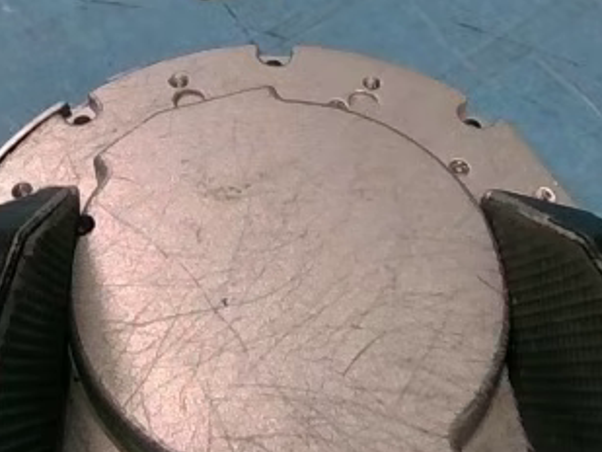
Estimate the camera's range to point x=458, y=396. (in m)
The camera is 0.090 metres from point x=458, y=396.

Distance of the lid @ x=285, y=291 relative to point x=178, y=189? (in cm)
Best guess: 2.1 centimetres.

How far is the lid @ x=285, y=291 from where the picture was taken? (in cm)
It's roughly 9.5 centimetres from the lens.

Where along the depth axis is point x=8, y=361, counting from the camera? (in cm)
That's 7.2 centimetres.

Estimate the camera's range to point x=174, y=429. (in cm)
8.3 centimetres from the camera.

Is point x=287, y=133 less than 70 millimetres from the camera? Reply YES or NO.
NO

